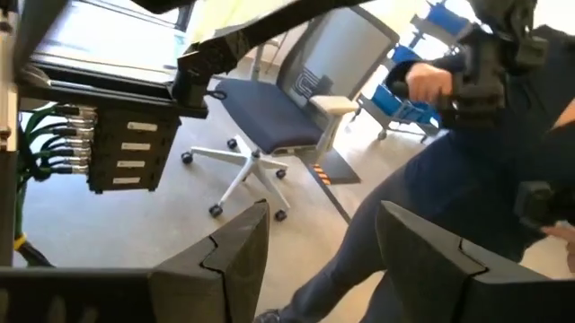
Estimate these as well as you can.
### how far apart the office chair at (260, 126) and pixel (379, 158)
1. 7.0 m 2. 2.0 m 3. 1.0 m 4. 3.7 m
2

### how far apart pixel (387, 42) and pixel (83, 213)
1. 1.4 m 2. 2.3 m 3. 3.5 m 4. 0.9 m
1

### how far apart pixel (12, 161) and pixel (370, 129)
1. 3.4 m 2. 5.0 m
1

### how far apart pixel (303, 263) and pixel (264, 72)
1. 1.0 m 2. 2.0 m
1

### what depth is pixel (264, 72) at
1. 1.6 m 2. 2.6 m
1

